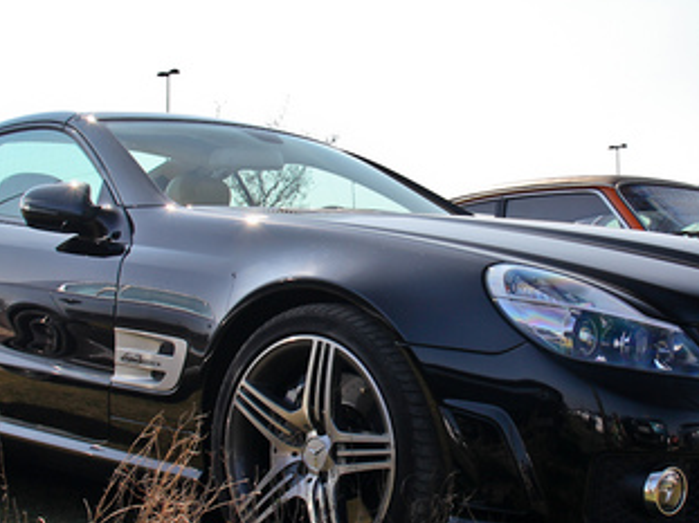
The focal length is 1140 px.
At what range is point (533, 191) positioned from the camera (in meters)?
6.95

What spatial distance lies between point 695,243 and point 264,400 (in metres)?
1.34

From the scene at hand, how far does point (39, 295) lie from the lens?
140 inches

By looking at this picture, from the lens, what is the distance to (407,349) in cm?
256

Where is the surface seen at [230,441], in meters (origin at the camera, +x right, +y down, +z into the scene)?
(-0.30, 0.46, 2.90)

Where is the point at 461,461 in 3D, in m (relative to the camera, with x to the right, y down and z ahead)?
(0.24, 0.43, 2.45)

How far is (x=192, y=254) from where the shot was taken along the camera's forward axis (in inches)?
126

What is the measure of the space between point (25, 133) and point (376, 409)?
2.16 metres

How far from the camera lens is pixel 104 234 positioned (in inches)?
135

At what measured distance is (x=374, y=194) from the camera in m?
4.13

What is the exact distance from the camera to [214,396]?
301 centimetres

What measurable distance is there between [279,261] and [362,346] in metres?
0.44

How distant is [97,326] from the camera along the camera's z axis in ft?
10.9

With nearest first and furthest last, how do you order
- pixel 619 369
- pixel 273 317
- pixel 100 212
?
1. pixel 619 369
2. pixel 273 317
3. pixel 100 212

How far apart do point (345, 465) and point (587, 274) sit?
2.35ft

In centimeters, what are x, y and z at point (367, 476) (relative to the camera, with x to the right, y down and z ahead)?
(4, 52, 272)

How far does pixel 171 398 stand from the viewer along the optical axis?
3.08m

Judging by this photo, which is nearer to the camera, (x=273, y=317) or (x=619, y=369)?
(x=619, y=369)

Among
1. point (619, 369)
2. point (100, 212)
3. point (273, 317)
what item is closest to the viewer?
point (619, 369)

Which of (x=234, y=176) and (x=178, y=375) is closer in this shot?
(x=178, y=375)

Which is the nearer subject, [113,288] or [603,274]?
[603,274]

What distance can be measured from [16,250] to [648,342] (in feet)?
7.02

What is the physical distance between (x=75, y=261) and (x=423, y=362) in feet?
4.59
